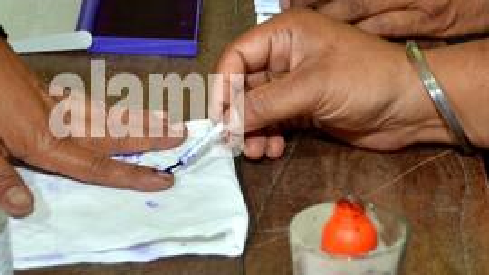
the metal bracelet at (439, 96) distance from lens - 100.6 cm
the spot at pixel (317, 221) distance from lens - 86.0 cm
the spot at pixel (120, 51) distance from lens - 114.2 cm
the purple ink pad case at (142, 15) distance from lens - 118.0 cm
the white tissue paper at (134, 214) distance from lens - 96.7 cm
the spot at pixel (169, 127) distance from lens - 103.0 cm
